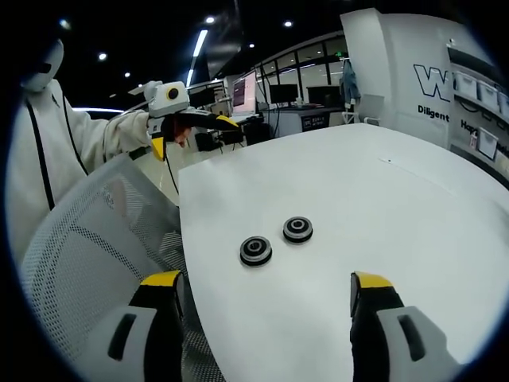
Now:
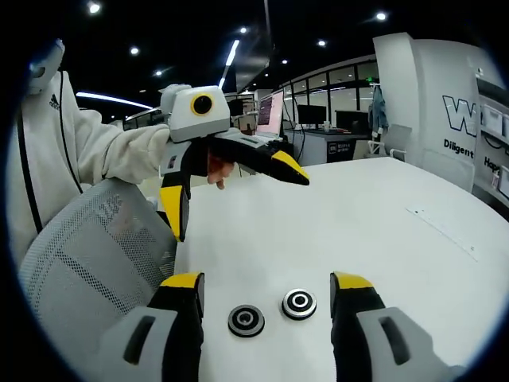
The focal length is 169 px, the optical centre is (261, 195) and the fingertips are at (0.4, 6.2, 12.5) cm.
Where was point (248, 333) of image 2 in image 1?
[258, 258]
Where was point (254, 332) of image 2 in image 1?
[264, 257]
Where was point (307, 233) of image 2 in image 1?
[292, 182]
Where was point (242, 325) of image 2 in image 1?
[253, 252]
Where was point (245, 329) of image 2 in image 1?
[256, 254]
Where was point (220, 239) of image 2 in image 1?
[216, 197]
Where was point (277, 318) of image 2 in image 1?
[281, 243]
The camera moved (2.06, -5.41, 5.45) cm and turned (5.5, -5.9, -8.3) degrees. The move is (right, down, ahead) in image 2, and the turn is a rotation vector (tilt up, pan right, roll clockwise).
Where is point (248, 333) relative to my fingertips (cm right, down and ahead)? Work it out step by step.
Match in image 1: (258, 258)
Lens distortion: too large to triangulate
Depth by eye ≈ 13.9 cm
Right of the camera ≈ -1.5 cm
Down from the camera ≈ 15.1 cm
From the fingertips = (right, down, depth) - fingertips = (-1.5, 15.1, 13.9) - (0.4, 6.2, 12.5) = (-1.9, 8.9, 1.4) cm
Between the fingers? no
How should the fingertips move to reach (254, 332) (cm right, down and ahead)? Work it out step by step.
Match in image 1: (264, 257)
Lens distortion: too large to triangulate
Depth by eye ≈ 14.1 cm
Right of the camera ≈ -0.9 cm
Down from the camera ≈ 15.1 cm
From the fingertips = (right, down, depth) - fingertips = (-0.9, 15.1, 14.1) - (0.4, 6.2, 12.5) = (-1.3, 8.9, 1.6) cm
Between the fingers? no
